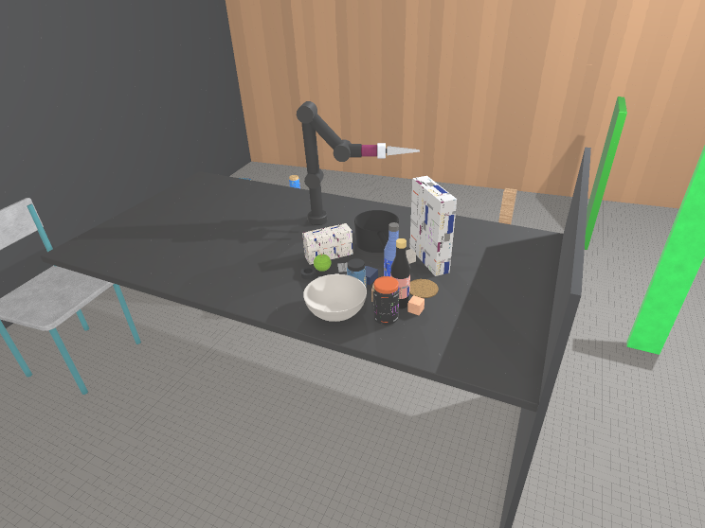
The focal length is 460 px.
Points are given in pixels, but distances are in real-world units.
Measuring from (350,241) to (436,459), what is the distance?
1029 mm

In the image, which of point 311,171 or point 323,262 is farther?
point 311,171

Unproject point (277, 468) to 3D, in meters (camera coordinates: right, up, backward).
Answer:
(-0.319, -0.868, -1.950)

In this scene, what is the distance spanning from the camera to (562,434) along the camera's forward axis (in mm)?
2030

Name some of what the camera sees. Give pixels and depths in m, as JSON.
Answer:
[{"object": "box", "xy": [432, 224], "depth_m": 1.504}, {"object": "jar", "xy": [386, 300], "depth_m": 1.313}, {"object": "cube", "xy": [416, 305], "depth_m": 1.386}]

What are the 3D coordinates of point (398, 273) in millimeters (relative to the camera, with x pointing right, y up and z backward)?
(137, -29, -1359)

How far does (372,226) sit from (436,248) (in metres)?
0.39

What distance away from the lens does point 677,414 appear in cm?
209.2

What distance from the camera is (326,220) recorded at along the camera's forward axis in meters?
1.92

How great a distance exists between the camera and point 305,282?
1569mm

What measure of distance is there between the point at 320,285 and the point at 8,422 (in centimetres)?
183.3

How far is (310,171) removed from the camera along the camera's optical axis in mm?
1794

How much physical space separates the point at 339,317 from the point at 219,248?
68.9 cm

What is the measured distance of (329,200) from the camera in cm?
210.7

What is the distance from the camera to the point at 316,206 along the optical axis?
1876 millimetres

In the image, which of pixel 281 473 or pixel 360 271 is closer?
pixel 360 271

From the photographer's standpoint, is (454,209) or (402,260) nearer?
(402,260)

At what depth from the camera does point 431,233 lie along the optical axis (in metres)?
1.52
